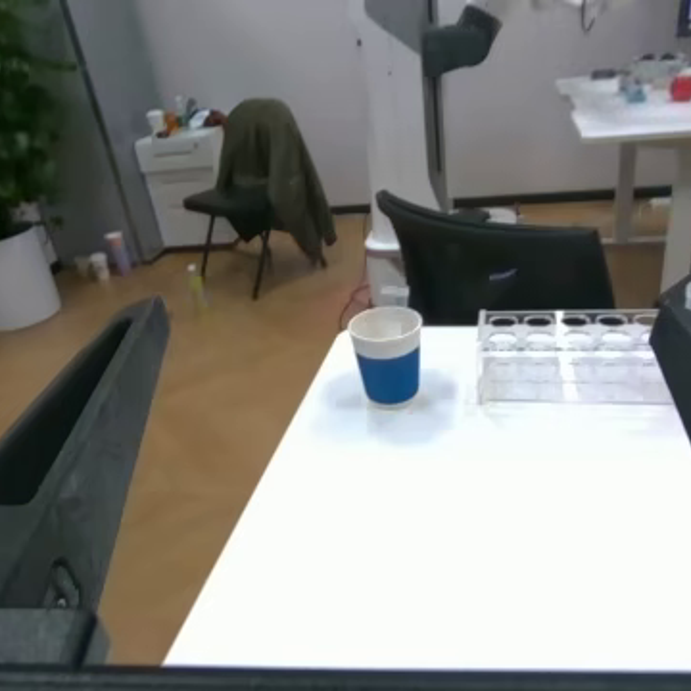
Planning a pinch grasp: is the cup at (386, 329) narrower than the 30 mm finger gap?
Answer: No.
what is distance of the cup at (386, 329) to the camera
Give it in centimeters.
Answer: 67.3 cm.
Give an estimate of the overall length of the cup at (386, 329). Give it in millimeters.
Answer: 104 mm.
